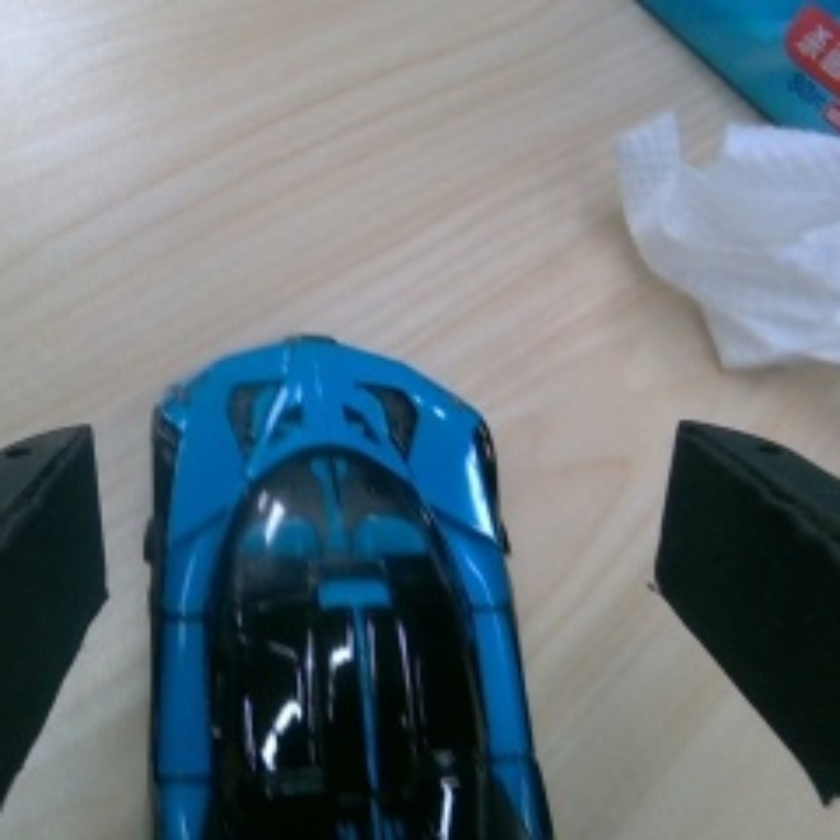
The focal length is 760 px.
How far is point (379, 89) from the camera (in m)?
0.23
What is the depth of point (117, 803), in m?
0.13
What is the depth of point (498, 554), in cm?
14.0
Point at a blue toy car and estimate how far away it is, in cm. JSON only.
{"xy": [341, 715], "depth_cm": 11.6}
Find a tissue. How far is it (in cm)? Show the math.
Pixel: (824, 236)
Opposite edges: (818, 360), (839, 137)
Apparent size = √((839 − 818)² + (360 − 137)²) = 224 px
True size ≈ 5.6 cm
Distance from the camera = focal length × true size / apparent size = 760 × 5.6 / 224 = 19.0 cm
